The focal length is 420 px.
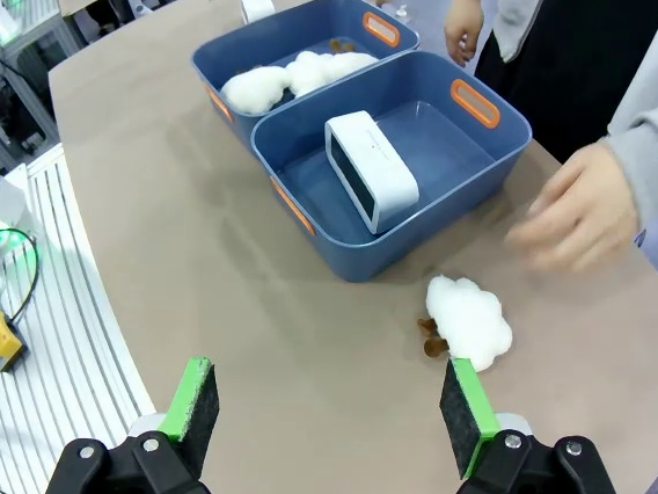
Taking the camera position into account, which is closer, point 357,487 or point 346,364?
point 357,487

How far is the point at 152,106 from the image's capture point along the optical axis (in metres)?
0.620

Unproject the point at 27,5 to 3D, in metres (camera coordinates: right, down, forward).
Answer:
(-1.406, -1.161, 1.376)

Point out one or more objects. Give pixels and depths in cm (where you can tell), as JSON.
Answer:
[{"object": "basket", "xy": [441, 224]}, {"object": "clock", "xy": [372, 166], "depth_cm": 42.1}]

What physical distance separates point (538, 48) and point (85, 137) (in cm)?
73.7

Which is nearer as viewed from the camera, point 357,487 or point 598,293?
point 357,487

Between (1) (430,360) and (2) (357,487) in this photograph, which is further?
(1) (430,360)

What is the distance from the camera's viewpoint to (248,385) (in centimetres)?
40.4

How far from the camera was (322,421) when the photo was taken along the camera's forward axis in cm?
38.3

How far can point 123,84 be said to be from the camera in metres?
0.661

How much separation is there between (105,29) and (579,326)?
2.816 metres

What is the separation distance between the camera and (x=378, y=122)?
55.1cm

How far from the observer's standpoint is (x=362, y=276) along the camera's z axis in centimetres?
43.1

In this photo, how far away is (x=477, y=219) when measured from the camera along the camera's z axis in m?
0.483

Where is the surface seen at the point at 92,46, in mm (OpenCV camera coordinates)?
(-517, -447, 753)

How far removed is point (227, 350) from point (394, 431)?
0.189 metres

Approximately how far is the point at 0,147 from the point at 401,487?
2.132 metres

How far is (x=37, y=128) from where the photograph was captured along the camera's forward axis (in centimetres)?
167.0
